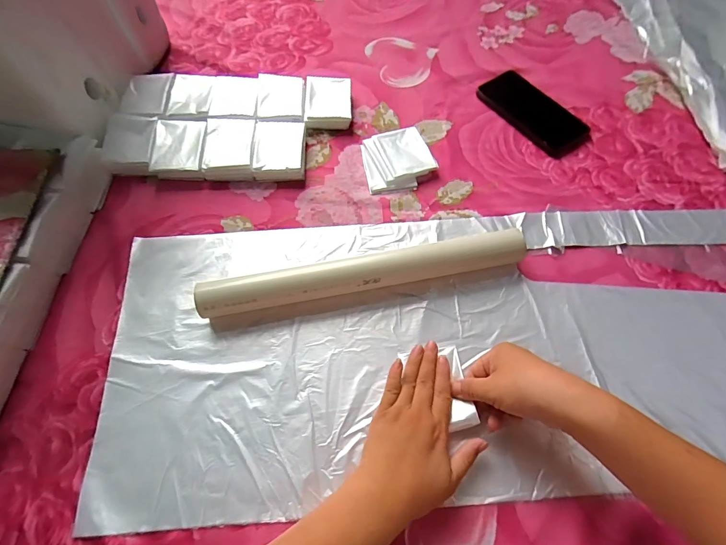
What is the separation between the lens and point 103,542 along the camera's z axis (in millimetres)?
316

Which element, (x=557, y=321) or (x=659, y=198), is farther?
(x=659, y=198)

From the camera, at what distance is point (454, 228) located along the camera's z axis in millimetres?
456

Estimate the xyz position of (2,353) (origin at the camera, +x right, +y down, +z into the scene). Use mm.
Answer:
(-351, 79, 360)

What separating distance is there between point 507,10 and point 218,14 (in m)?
0.508

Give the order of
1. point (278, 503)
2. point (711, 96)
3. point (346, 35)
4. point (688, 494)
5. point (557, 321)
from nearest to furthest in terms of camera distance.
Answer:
point (688, 494)
point (278, 503)
point (557, 321)
point (711, 96)
point (346, 35)

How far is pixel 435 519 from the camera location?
32.5 cm

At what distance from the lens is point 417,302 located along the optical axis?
1.360 feet

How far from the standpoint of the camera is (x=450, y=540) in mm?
319

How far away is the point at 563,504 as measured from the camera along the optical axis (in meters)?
0.324

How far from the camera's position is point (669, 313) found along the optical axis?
0.396 m

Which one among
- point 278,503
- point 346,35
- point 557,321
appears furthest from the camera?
point 346,35

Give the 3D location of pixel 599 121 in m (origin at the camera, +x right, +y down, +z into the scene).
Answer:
(0.341, -0.218, 0.533)

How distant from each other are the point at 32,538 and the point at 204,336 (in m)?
0.213

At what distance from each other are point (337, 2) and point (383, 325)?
61.1 centimetres

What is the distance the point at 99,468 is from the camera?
1.125ft

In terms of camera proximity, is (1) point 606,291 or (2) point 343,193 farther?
(2) point 343,193

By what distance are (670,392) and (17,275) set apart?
0.659m

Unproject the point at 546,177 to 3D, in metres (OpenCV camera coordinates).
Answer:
(0.244, -0.126, 0.491)

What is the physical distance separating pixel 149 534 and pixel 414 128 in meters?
0.533

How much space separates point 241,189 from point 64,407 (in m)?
0.302

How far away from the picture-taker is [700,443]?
1.117ft

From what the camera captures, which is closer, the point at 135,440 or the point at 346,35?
the point at 135,440
